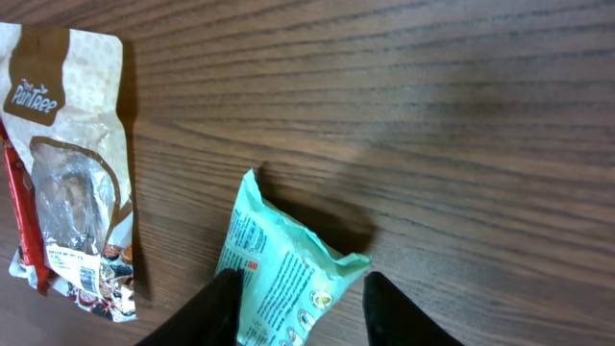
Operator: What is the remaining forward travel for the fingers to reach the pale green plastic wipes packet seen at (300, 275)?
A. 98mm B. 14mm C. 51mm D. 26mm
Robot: C. 51mm
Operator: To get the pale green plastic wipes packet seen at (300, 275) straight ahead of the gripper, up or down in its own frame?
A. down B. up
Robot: A. down
